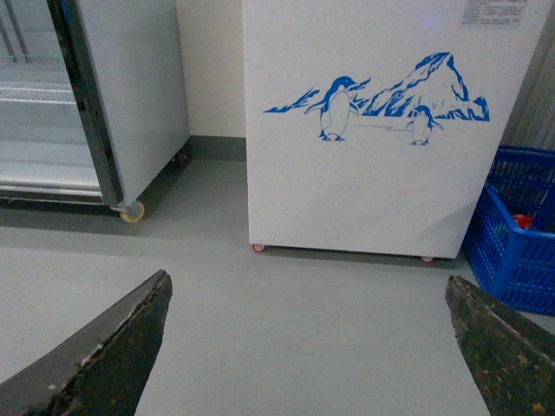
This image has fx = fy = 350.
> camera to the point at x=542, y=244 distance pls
26.8 in
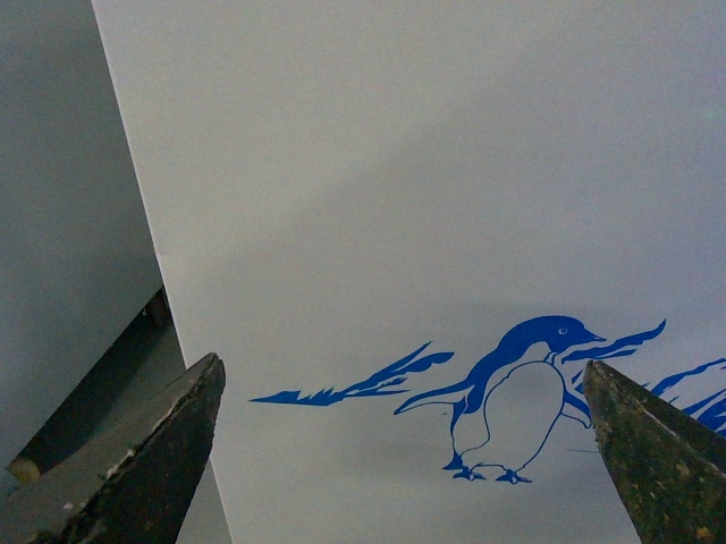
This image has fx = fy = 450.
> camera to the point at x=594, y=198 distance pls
7.1 in
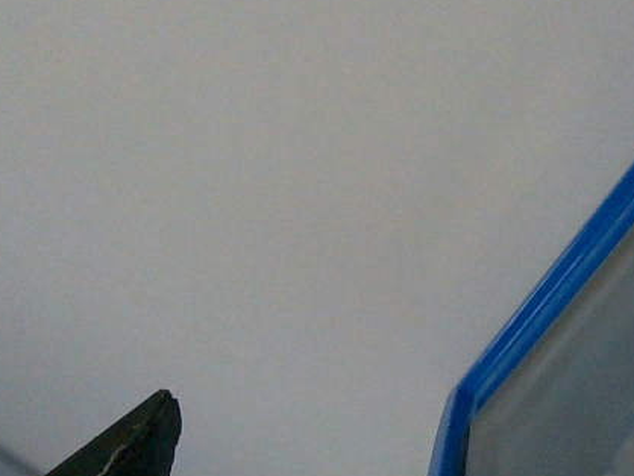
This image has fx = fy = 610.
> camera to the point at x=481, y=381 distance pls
19.8 in
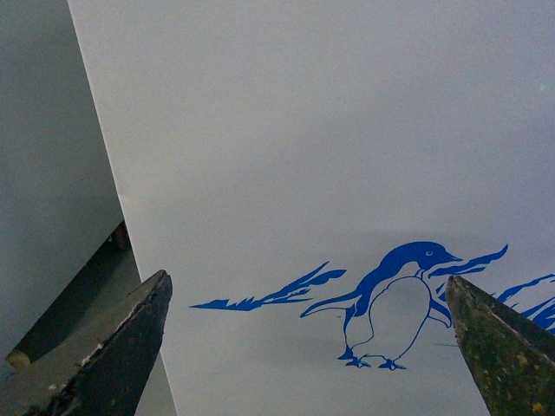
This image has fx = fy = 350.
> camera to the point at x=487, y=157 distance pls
7.1 in
